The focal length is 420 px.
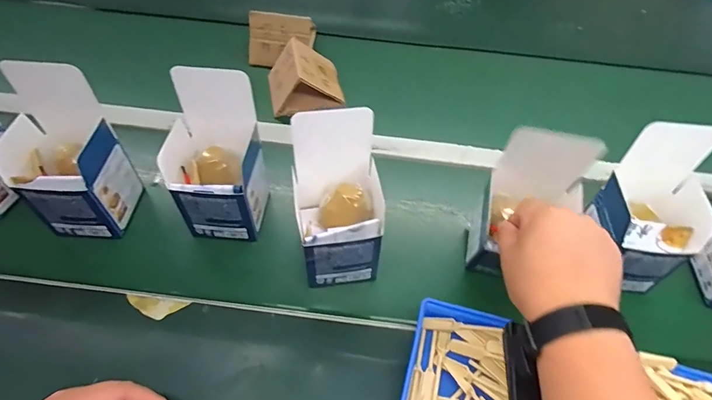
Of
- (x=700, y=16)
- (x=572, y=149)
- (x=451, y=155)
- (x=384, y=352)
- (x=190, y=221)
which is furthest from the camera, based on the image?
(x=700, y=16)

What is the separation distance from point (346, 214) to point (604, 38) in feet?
2.379

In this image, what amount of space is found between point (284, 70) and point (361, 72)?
174mm

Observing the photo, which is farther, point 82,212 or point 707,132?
point 82,212

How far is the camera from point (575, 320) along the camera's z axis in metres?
0.286

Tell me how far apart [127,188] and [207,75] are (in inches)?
7.71

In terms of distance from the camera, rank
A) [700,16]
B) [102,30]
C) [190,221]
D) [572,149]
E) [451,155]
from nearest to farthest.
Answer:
[572,149]
[190,221]
[451,155]
[102,30]
[700,16]

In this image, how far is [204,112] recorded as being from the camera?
0.454 m

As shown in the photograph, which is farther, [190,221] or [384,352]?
[190,221]

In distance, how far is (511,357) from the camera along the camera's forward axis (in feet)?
1.072

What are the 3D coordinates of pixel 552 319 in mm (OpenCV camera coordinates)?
(142, 86, 295)

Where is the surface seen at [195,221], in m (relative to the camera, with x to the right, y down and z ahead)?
(-0.188, 0.025, 0.491)

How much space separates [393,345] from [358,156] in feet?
0.668

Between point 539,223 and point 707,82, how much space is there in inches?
30.14

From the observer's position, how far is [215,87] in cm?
43.7

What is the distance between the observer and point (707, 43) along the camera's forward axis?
84.3cm

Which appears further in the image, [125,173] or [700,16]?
[700,16]

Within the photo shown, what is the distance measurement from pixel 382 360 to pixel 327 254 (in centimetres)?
12.2

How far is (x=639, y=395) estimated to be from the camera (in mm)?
243

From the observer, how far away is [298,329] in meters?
0.442

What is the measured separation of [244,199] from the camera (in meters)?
0.458

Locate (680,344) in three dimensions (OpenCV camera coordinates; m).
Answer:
(0.382, 0.171, 0.479)

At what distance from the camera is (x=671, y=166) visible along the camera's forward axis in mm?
431
